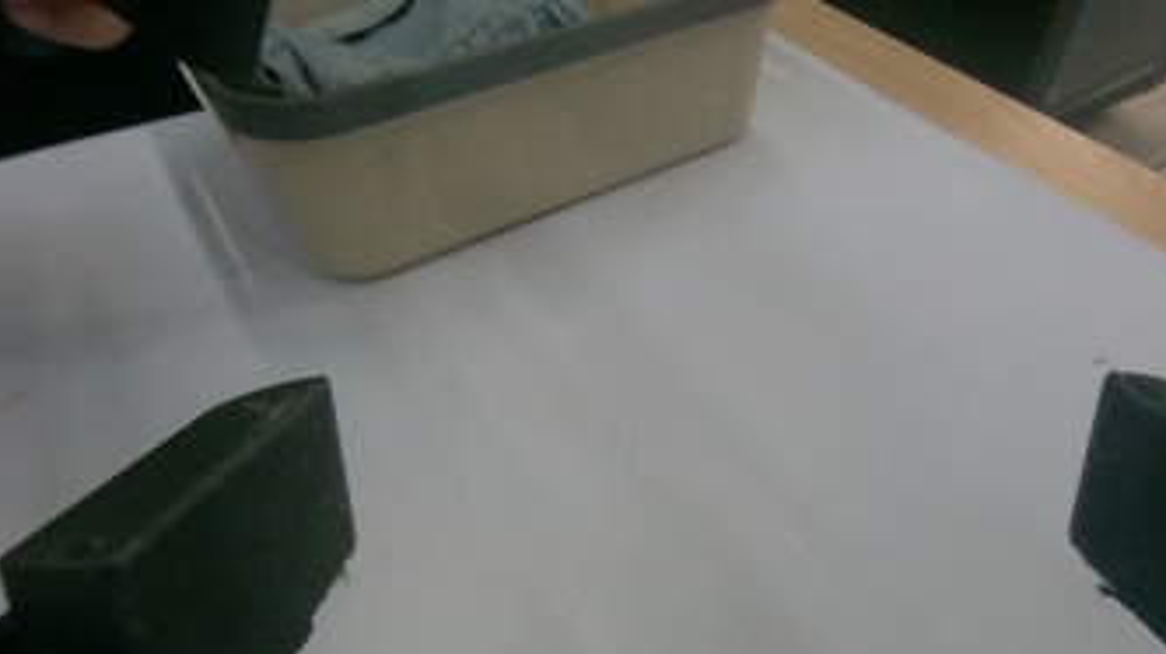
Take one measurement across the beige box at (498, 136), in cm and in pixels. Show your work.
Actual size ~ 23.8 cm
Edge pixels: (262, 181), (751, 90)
Apparent size = sqrt((751 - 262)**2 + (181 - 90)**2) = 497 px
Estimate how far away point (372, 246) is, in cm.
32.7
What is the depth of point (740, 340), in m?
0.322
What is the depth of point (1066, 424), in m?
0.294
